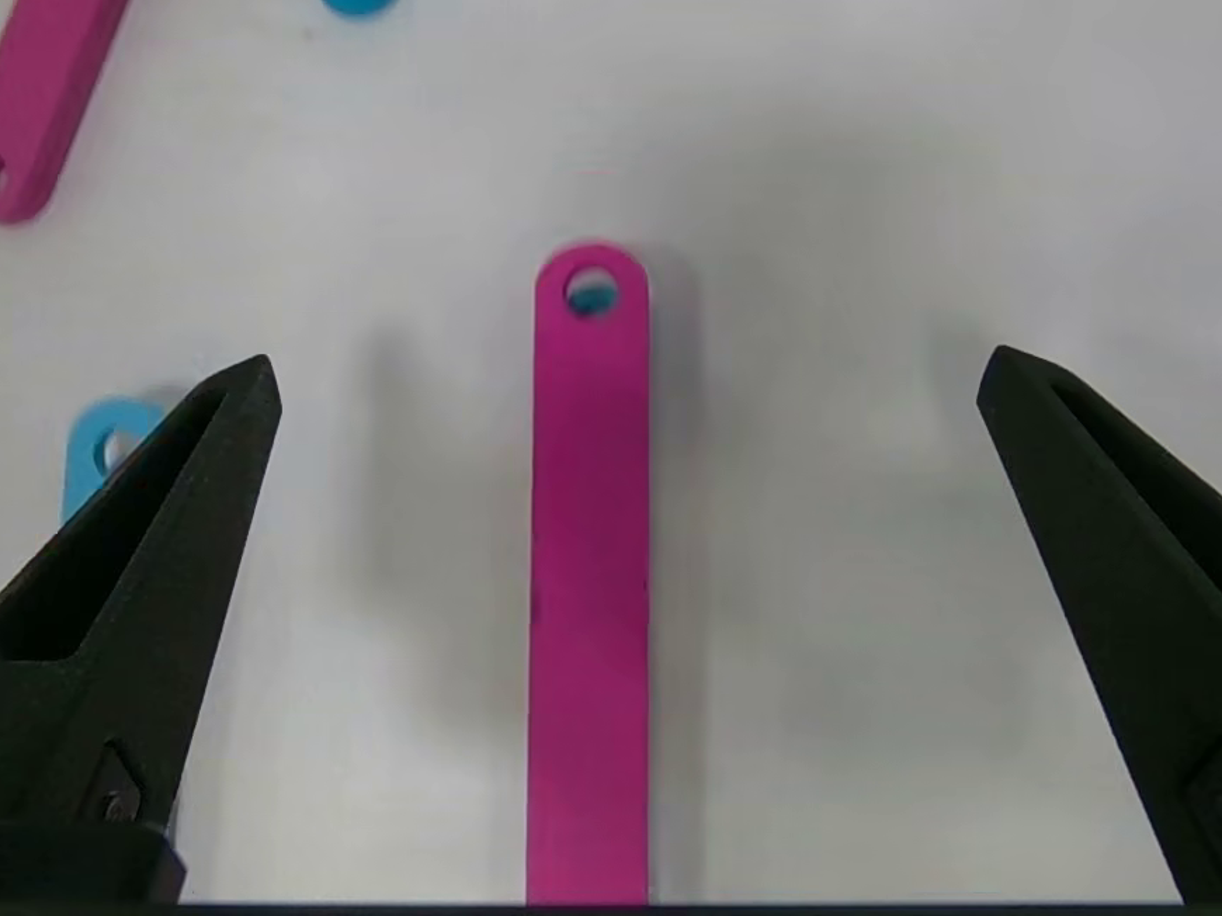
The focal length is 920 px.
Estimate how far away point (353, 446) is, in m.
0.169
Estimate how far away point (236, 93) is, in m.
0.181
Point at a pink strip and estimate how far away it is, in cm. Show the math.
Position in the image: (587, 580)
Edges: (531, 572), (650, 573)
Size in the image = sqrt((650 - 531)^2 + (573 - 572)^2) = 119 px
True size ≈ 2.0 cm
Depth = focal length * true size / size in the image = 920 * 2.0 / 119 = 15.5 cm
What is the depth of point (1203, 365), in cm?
15.3
